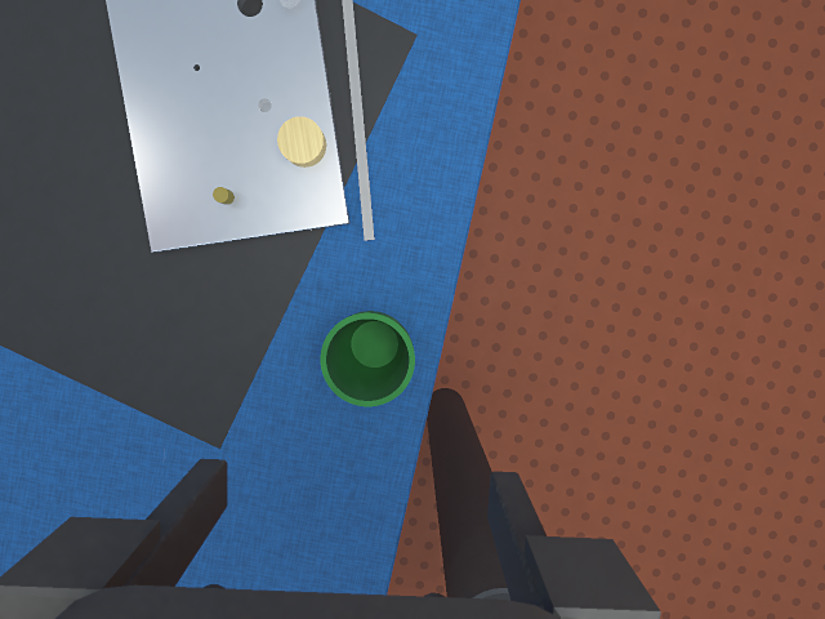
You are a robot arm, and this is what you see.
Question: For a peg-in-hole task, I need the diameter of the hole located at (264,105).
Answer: Approximately 1 cm

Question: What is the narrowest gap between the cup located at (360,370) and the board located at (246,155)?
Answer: Approximately 8 cm

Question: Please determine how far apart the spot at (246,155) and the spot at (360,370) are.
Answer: Approximately 20 cm

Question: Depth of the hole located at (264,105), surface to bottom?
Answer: Approximately 1 cm

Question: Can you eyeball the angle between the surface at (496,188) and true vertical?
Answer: Approximately 90°

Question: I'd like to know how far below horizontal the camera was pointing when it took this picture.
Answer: Approximately 86°

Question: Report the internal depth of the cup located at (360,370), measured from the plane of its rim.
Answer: Approximately 8 cm

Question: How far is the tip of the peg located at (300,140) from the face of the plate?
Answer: Approximately 2 cm

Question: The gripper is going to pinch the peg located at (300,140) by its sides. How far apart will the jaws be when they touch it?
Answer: Approximately 4 cm

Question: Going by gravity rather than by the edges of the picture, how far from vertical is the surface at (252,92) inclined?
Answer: Approximately 90°

